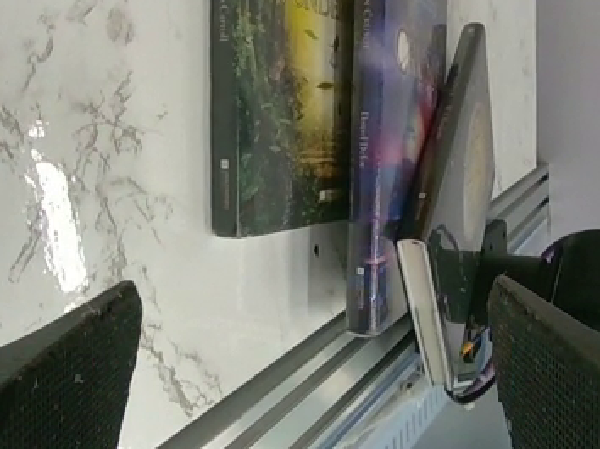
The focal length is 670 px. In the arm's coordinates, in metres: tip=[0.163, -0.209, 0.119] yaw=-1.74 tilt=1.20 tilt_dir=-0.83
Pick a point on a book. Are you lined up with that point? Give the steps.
Book: at (400, 14)
Where the gripper would land if lowered vertically: (6, 261)
Gap right in the image ≈ 0.192 m
Gap up in the image ≈ 0.110 m
Image right, in the arm's axes = (cos(yaw), sin(yaw)) = (cos(-1.74), sin(-1.74)) = (-0.168, -0.986)
Image up, in the arm's axes = (-sin(yaw), cos(yaw)) = (0.986, -0.168)
Move = gap right · image right + gap up · image up = 0.192 · (-0.168, -0.986) + 0.110 · (0.986, -0.168) = (0.076, -0.208) m
New position = tip + move = (0.163, -0.209) + (0.076, -0.208) = (0.239, -0.417) m
Length of the move = √(0.076² + (-0.208)²) = 0.221 m
Lined up (within 0.02 m)? 0.221 ≥ 0.02, so no
